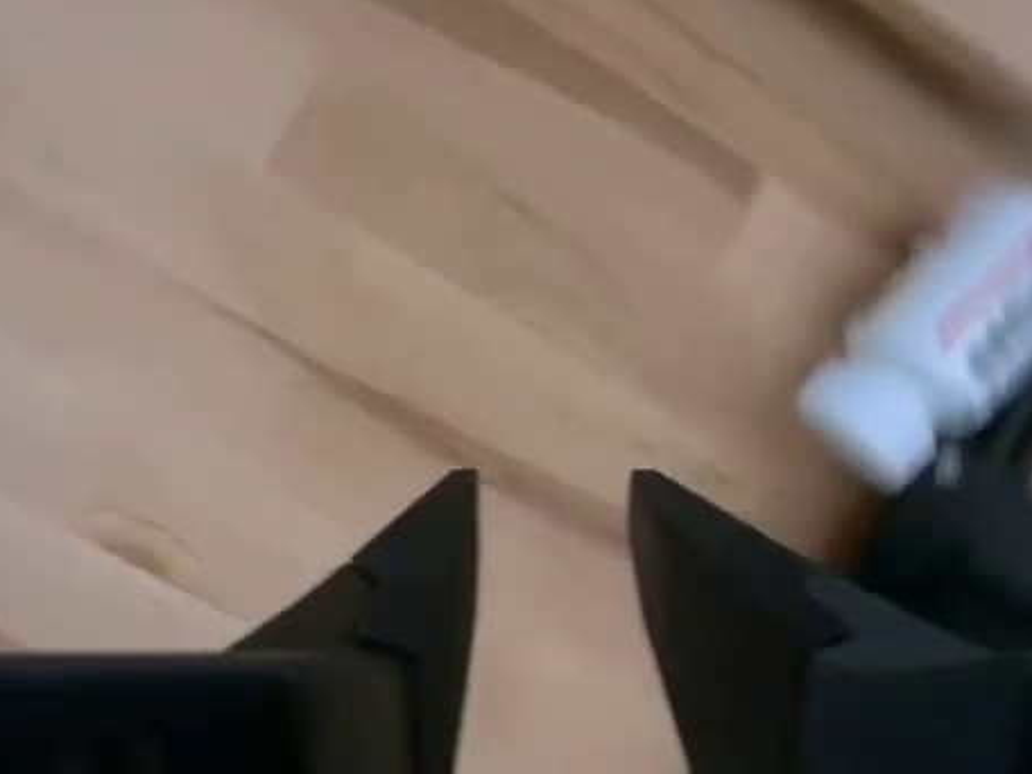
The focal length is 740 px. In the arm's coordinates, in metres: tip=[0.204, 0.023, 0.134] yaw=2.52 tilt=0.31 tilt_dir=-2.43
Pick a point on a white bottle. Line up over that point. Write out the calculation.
White bottle: pixel (999, 295)
Spot straight below the gripper: (490, 398)
Offset right in the picture ≈ 0.153 m
Offset up in the picture ≈ 0.036 m
Picture right, in the arm's axes = (cos(yaw), sin(yaw)) = (cos(2.52), sin(2.52)) = (-0.813, 0.582)
Picture up, in the arm's axes = (-sin(yaw), cos(yaw)) = (-0.582, -0.813)
Move = offset right * picture right + offset up * picture up = 0.153 * (-0.813, 0.582) + 0.036 * (-0.582, -0.813) = (-0.145, 0.060) m
Goal = tip + move = (0.204, 0.023) + (-0.145, 0.060) = (0.059, 0.083) m
Length of the move = sqrt((-0.145)^2 + 0.060^2) = 0.157 m
Already lined up (within 0.02 m)? 0.157 >= 0.02, so no
